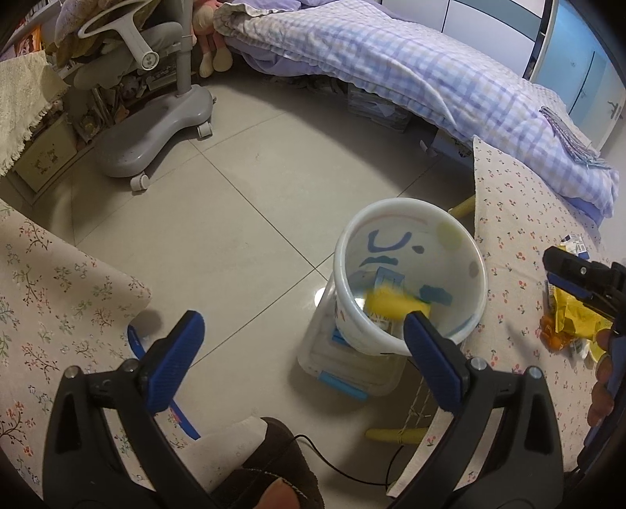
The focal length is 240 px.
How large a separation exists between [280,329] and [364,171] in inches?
21.19

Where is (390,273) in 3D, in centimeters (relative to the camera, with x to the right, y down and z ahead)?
(15.2, 4.6, 40.1)

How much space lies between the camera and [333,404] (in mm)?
416

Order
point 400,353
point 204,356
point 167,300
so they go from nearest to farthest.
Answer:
point 400,353
point 204,356
point 167,300

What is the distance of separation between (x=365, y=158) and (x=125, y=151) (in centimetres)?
85.0

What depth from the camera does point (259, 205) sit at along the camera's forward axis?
650mm

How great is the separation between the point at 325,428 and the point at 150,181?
2.909 ft

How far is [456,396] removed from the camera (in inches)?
2.19

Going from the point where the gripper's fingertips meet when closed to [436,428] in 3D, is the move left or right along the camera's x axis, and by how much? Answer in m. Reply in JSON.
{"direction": "right", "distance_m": 0.132}

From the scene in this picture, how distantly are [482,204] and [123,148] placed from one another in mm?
1035

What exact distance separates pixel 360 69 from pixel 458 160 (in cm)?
55.4

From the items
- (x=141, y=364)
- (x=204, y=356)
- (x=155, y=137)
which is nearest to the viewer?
(x=141, y=364)

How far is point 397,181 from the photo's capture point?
28.19 inches

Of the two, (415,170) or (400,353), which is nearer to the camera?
(400,353)

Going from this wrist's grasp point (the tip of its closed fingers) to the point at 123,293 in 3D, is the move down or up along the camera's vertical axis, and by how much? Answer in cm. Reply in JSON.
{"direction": "down", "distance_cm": 4.8}

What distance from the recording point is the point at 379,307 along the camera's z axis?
1.101 feet

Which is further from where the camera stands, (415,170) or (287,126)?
(287,126)

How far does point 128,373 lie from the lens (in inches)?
2.30

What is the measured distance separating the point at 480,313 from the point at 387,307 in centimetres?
14.8

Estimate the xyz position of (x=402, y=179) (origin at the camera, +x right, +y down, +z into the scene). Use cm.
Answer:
(32.3, -21.9, 72.3)

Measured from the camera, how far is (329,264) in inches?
22.48

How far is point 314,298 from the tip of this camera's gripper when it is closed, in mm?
407

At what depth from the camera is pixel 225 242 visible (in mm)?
590

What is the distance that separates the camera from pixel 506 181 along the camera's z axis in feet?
1.018

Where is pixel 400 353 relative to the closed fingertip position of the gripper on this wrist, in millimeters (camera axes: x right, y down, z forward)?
(91, 65, 67)

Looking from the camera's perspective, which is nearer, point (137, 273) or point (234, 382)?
point (234, 382)

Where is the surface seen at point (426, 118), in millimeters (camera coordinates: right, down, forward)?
(348, -363, 550)
